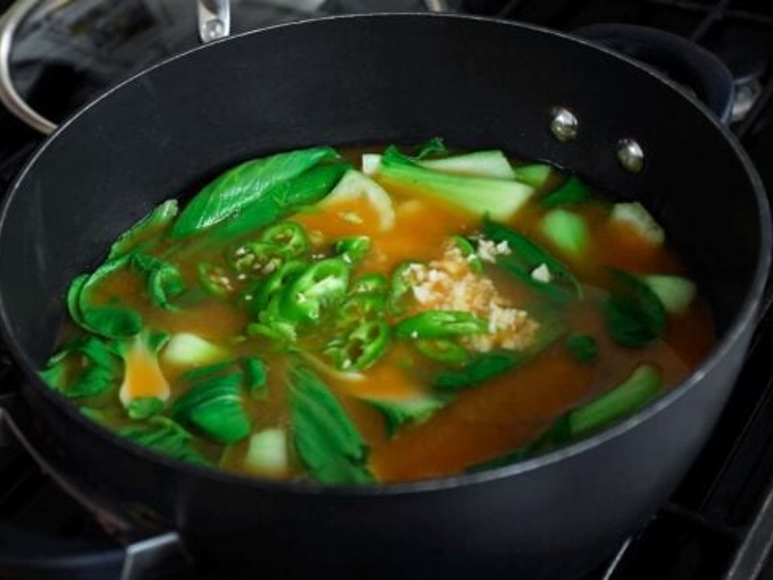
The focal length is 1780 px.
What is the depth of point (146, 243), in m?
0.757
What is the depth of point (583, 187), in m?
0.758
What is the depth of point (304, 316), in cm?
69.2
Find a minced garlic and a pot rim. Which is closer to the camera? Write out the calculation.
Minced garlic: at (471, 298), depth: about 69.7 cm
Pot rim: at (439, 482), depth: about 52.9 cm
Comparison: 52.9 < 69.7
Closer: pot rim
